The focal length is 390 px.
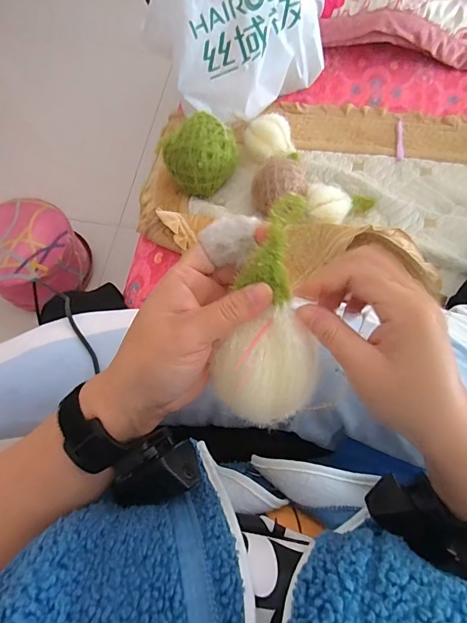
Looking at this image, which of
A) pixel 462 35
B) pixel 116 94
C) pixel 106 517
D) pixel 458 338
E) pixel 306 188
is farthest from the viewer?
pixel 116 94

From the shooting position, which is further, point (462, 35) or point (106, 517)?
point (462, 35)

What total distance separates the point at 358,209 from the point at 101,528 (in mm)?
672

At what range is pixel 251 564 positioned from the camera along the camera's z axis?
23.6cm

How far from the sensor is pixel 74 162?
84.45 inches

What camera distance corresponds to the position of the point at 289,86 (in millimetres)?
797

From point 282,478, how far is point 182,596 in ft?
0.46

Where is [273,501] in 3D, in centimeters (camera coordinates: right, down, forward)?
(3.2, 15.4, 31.6)

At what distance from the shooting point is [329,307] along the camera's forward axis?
0.944 feet

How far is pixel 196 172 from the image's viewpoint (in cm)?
66.8

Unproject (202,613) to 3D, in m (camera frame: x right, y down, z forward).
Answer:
(-0.016, 0.157, 0.203)

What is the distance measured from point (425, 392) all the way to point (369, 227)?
1.441 feet

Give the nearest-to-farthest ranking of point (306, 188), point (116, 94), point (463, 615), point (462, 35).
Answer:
point (463, 615) → point (306, 188) → point (462, 35) → point (116, 94)

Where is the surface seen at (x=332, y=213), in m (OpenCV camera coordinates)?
(0.167, -0.166, 0.657)

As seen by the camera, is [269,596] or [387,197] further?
[387,197]

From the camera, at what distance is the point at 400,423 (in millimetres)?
236

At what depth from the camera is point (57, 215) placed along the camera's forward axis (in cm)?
109.3

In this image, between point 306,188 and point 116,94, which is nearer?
point 306,188

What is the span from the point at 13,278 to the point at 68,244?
0.543ft

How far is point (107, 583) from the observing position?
0.21 meters

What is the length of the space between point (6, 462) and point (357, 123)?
2.736ft

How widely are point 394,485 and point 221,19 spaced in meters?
0.74

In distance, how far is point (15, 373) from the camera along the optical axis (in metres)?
0.41
